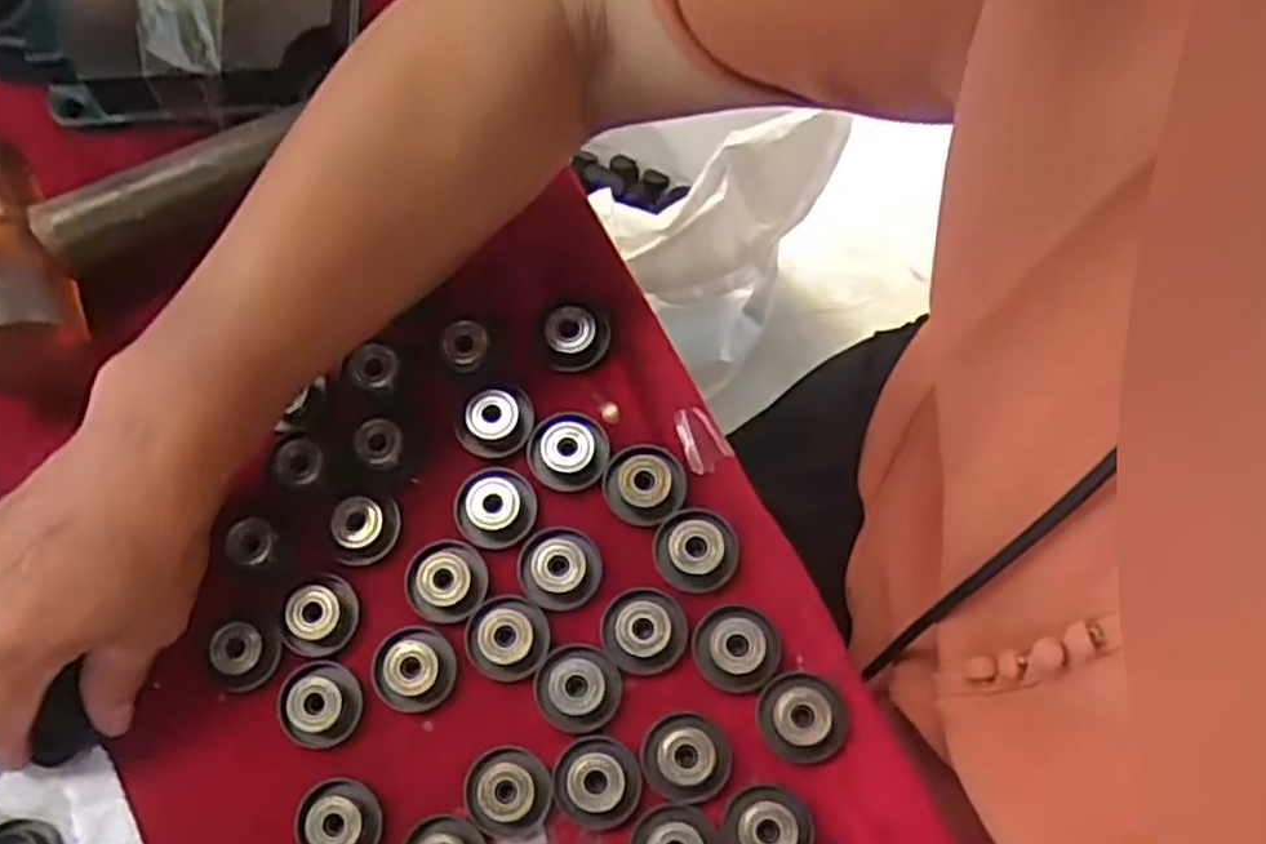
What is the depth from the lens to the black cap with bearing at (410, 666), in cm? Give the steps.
Edges: (415, 628), (415, 714)
Actual span across the view: about 3.4 cm
Apparent span = 714 - 628 = 86 px
Focal length: about 860 px
Depth = focal length * actual span / apparent span = 860 * 3.4 / 86 = 34.0 cm
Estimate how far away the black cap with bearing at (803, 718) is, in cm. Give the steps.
Edges: (803, 673), (803, 764)
Actual span across the view: about 3.4 cm
Apparent span = 764 - 673 = 91 px
Depth = focal length * actual span / apparent span = 860 * 3.4 / 91 = 32.1 cm
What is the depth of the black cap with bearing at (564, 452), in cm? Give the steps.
Edges: (528, 452), (610, 452)
Actual span across the view: about 3.3 cm
Apparent span = 610 - 528 = 82 px
Depth = focal length * actual span / apparent span = 860 * 3.3 / 82 = 34.6 cm
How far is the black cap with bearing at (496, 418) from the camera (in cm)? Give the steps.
Edges: (458, 423), (534, 423)
Actual span across the view: about 3.1 cm
Apparent span = 534 - 458 = 76 px
Depth = focal length * actual span / apparent span = 860 * 3.1 / 76 = 35.1 cm
